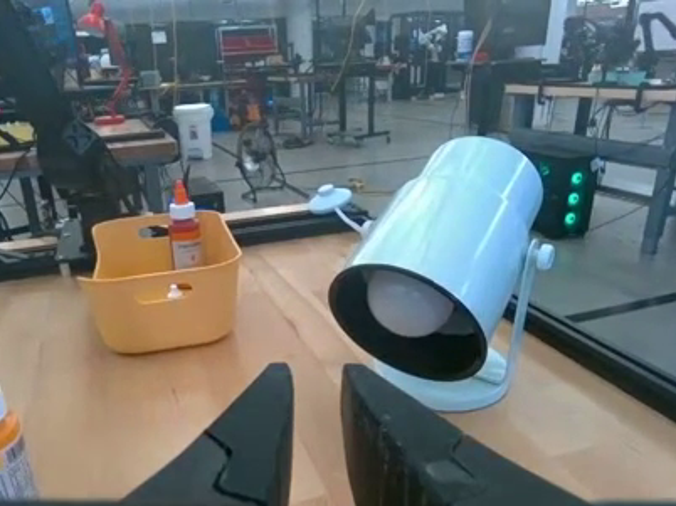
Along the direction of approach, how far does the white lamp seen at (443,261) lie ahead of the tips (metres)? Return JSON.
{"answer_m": 0.215}
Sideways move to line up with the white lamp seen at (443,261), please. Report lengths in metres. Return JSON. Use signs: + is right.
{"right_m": 0.091}
